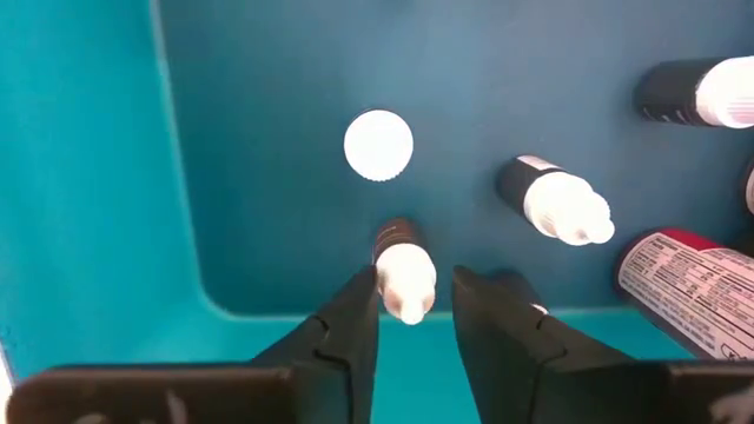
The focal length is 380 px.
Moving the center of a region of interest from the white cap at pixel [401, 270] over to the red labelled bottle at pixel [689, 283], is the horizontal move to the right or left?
Right.
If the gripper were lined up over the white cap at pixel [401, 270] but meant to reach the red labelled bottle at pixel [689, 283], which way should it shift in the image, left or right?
Right.
